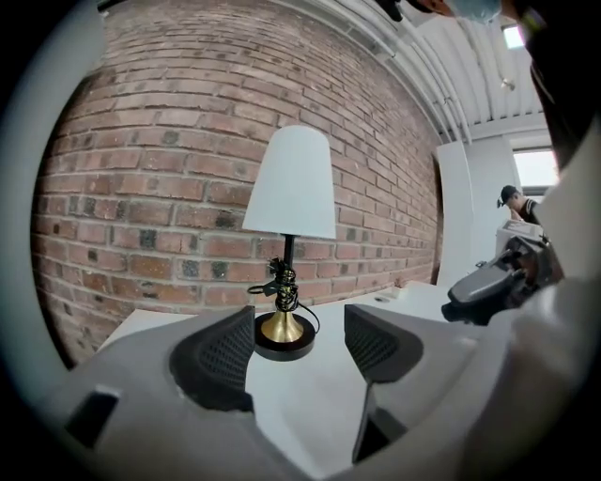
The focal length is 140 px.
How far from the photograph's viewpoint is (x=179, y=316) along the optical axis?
0.793 ft

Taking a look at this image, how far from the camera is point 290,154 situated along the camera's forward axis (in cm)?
18.4

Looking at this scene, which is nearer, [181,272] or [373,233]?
[181,272]

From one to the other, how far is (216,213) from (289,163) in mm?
202

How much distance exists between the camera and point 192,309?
26.2 cm

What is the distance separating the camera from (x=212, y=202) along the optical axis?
27.5cm

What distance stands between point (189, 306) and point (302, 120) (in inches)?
23.07

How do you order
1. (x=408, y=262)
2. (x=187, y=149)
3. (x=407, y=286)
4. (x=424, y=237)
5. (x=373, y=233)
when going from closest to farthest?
(x=187, y=149), (x=373, y=233), (x=407, y=286), (x=408, y=262), (x=424, y=237)

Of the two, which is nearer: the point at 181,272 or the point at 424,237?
the point at 181,272

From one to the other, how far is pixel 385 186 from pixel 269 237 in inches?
21.54

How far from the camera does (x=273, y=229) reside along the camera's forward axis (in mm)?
176

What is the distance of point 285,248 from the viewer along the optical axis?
24.2cm

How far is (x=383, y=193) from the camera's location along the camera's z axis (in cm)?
54.7

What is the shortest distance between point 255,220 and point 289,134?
0.140 metres

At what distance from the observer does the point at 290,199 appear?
17.9cm

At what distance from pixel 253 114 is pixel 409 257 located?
3.200 feet

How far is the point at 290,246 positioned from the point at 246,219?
0.086m

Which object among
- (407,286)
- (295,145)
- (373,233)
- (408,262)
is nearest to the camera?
(295,145)

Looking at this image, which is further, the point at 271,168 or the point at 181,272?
the point at 181,272

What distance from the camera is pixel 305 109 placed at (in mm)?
356

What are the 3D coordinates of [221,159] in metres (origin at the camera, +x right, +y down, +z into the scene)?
(-0.184, -0.183, 0.273)

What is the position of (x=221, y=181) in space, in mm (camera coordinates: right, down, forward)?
(-180, -129, 279)

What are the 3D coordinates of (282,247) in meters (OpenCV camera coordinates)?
(-0.050, 0.021, 0.356)
